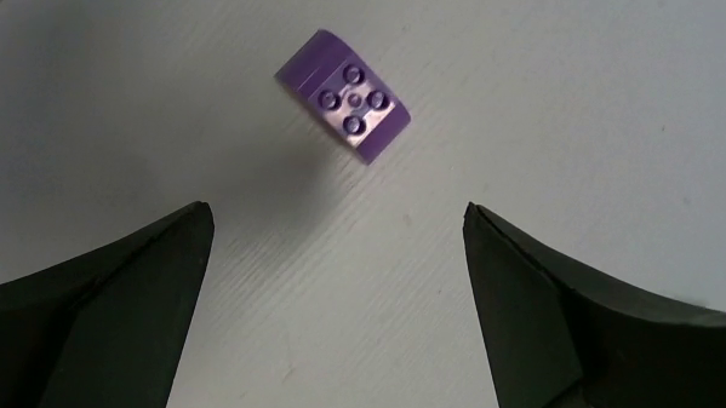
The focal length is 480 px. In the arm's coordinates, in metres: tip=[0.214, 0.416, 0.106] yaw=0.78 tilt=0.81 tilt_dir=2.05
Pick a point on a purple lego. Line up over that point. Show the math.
Purple lego: pixel (325, 75)
Where the gripper would land: (291, 173)
Gap right in the image ≈ 0.014 m
Gap up in the image ≈ 0.047 m
Image right, in the arm's axes = (cos(yaw), sin(yaw)) = (cos(0.78), sin(0.78)) = (0.711, 0.703)
Image up, in the arm's axes = (-sin(yaw), cos(yaw)) = (-0.703, 0.711)
Move = gap right × image right + gap up × image up = 0.014 × (0.711, 0.703) + 0.047 × (-0.703, 0.711) = (-0.023, 0.043) m
New position = tip + move = (0.214, 0.416) + (-0.023, 0.043) = (0.191, 0.459) m
Length of the move = √((-0.023)² + 0.043²) = 0.049 m
Lined up already (within 0.02 m)? 0.049 ≥ 0.02, so no
